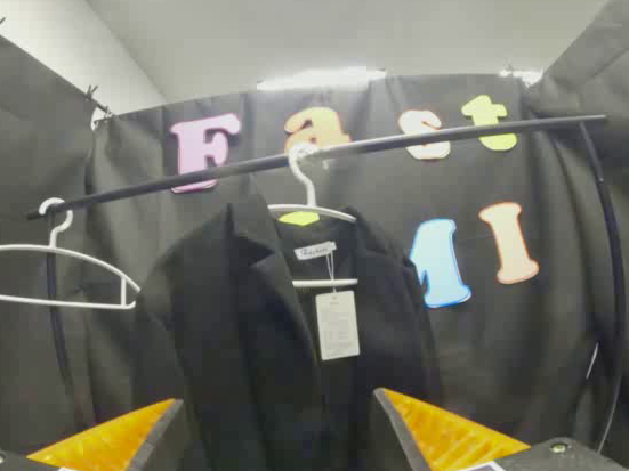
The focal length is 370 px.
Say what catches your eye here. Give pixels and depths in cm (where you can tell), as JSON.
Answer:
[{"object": "black rail", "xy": [373, 146], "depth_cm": 48.1}, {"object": "black jacket", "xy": [275, 372], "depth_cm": 33.1}, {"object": "empty white hanger", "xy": [34, 268]}]

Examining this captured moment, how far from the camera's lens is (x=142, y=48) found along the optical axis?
7.324ft

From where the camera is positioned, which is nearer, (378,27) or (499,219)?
(499,219)

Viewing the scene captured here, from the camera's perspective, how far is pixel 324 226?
1.623ft

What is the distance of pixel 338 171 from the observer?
1234 mm

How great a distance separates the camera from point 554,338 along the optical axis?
89.9 cm

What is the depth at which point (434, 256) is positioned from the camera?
1086 mm

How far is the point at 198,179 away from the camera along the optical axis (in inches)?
19.79

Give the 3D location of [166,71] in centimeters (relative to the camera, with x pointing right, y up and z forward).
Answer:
(-120.4, 155.0, 256.2)

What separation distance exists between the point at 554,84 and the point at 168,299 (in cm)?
159.9

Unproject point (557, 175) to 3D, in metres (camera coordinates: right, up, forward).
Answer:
(0.835, 0.215, 1.027)

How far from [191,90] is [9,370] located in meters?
2.918

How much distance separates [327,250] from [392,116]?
975 mm

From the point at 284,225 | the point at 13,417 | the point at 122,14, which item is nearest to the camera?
the point at 284,225

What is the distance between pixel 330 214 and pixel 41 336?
38.26 inches

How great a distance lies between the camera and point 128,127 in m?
1.369

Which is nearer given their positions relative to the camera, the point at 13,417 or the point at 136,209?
the point at 13,417

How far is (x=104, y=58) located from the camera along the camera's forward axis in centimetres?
184.5
